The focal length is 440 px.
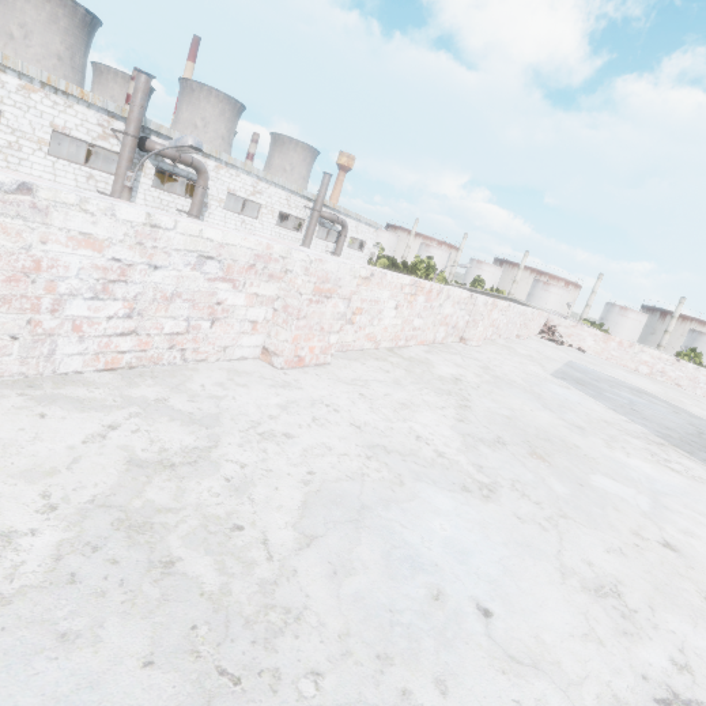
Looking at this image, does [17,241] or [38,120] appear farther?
[38,120]

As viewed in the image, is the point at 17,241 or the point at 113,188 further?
the point at 113,188

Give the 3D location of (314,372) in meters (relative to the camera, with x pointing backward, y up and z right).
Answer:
(-3.21, -0.13, -0.27)

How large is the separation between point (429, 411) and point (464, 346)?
12.3ft

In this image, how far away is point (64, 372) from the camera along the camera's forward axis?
207 cm

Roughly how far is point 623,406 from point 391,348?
3853 millimetres

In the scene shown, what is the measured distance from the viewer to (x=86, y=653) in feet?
3.25

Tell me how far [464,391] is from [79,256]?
3169mm

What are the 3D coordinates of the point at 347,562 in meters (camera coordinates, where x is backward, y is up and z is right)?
(-1.47, -0.68, -0.01)

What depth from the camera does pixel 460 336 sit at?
22.5ft

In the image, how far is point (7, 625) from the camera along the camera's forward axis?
3.29 ft

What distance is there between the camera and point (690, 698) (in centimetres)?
134

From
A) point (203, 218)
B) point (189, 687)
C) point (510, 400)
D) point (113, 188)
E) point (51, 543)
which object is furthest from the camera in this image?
point (203, 218)

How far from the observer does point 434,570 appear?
5.09 feet

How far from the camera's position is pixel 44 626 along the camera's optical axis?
102 centimetres

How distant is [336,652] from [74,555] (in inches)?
28.2

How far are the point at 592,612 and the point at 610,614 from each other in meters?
0.09

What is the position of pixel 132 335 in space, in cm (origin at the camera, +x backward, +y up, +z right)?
(-226, 9, -109)

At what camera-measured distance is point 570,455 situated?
3.23 m

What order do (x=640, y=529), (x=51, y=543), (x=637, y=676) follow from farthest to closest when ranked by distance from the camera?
(x=640, y=529) > (x=637, y=676) > (x=51, y=543)

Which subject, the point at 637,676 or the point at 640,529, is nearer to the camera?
the point at 637,676

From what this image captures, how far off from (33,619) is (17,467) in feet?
1.92

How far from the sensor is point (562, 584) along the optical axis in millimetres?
1692
